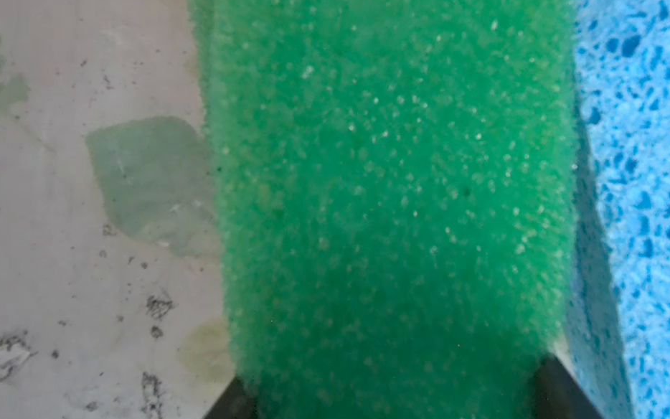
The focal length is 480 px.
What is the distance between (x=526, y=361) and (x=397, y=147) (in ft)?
0.141

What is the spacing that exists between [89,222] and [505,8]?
11.4 centimetres

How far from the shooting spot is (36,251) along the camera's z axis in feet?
0.455

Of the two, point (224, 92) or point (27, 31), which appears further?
point (27, 31)

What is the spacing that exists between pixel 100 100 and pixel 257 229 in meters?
0.072

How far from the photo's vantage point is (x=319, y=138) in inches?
3.31

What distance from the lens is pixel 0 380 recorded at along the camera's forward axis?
0.144 metres

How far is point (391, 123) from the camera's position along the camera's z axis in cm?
8.4

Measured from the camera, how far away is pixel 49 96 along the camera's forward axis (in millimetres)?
133

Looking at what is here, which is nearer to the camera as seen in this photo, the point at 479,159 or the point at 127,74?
the point at 479,159

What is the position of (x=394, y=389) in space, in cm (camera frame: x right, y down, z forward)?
(1.1, 2.8, 9.0)

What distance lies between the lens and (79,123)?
133 millimetres

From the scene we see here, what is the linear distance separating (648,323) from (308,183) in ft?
0.255

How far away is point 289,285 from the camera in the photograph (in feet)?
0.288

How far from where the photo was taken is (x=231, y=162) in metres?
0.086

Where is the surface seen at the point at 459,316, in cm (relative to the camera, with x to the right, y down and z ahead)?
(2.3, 1.7, 8.9)

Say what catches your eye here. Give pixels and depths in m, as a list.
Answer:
- green-topped sponge (388, 142): 0.084 m
